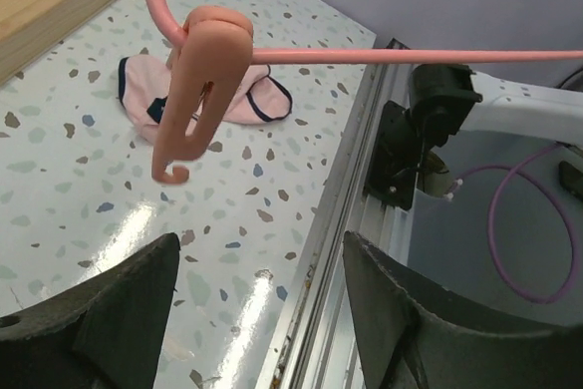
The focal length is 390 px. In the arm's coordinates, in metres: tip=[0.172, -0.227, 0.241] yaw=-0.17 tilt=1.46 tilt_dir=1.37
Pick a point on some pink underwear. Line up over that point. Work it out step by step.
Pink underwear: at (262, 100)
Where the gripper would land: (172, 351)
Error right in the image ≈ 0.067 m
Error up in the image ≈ 0.317 m
Image right, in the arm's axes = (cos(yaw), sin(yaw)) = (cos(-0.17), sin(-0.17)) = (0.986, -0.169)
Image up, in the arm's axes = (-sin(yaw), cos(yaw)) = (0.169, 0.986)
Move = error right × image right + error up × image up = 0.067 × (0.986, -0.169) + 0.317 × (0.169, 0.986) = (0.120, 0.301) m
New position = tip + move = (0.172, -0.227) + (0.120, 0.301) = (0.292, 0.074) m
Distance to move = √(0.120² + 0.301²) = 0.324 m
Lined up already (within 0.02 m)? 0.324 ≥ 0.02, so no
